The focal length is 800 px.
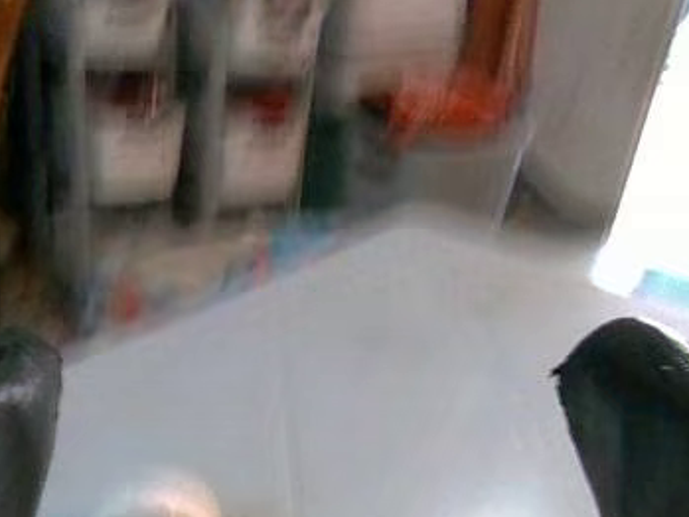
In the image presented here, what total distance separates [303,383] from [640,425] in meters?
0.294

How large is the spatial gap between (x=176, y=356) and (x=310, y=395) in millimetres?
69

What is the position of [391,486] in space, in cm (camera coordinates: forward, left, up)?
(31.5, -1.9, -9.1)

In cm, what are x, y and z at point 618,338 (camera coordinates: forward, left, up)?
(10.0, -3.3, -1.0)

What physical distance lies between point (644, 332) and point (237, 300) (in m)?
0.363

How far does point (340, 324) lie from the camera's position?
437mm

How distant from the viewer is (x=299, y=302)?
45.7 cm

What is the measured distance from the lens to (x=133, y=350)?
38.1 centimetres

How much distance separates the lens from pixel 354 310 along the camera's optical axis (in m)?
0.455

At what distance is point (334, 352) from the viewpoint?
0.409 metres

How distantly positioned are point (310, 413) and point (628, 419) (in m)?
0.271

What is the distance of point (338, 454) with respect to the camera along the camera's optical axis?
12.93 inches

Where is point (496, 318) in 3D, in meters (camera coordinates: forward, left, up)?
(0.472, -0.087, -0.036)

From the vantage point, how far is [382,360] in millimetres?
407

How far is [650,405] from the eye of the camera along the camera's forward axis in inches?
3.48

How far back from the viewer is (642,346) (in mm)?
96
